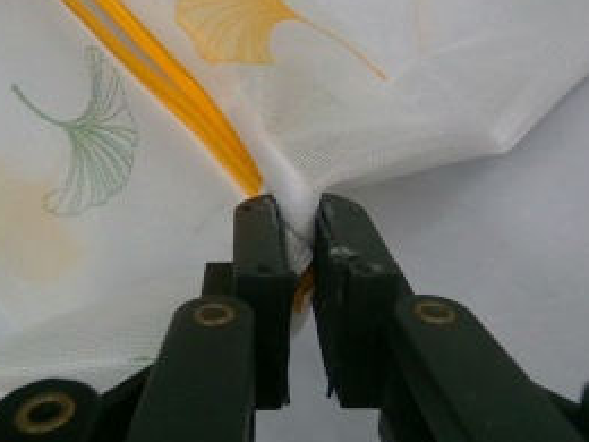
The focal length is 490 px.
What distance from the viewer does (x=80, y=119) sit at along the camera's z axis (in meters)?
0.170

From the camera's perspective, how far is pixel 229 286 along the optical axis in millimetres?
87

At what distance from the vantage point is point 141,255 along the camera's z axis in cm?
15.5

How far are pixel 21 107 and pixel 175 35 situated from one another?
0.067 meters

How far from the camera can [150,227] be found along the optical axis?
155 mm

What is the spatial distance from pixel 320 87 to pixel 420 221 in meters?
0.048

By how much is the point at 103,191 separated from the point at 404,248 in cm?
9.8

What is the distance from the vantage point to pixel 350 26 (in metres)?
0.162

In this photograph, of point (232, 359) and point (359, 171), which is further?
point (359, 171)

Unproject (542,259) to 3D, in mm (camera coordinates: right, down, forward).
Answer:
(65, 10, 133)

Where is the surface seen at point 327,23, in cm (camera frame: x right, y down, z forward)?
(1.1, -6.5, 16.2)

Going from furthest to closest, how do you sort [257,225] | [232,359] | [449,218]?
1. [449,218]
2. [257,225]
3. [232,359]

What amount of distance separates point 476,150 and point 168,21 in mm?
106

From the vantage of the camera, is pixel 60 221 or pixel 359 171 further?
pixel 60 221

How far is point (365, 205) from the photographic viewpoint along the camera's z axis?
14.3 centimetres

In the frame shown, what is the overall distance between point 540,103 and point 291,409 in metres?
0.106

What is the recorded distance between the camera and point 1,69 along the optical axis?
0.601ft

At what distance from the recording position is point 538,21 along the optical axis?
14.7cm

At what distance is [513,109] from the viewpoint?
0.428 feet

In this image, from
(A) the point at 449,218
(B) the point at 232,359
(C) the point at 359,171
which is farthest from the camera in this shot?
(A) the point at 449,218

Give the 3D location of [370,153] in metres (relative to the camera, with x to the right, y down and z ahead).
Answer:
(0.018, -0.016, 0.120)

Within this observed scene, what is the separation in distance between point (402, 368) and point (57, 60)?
0.170 meters

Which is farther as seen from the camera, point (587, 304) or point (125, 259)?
point (125, 259)
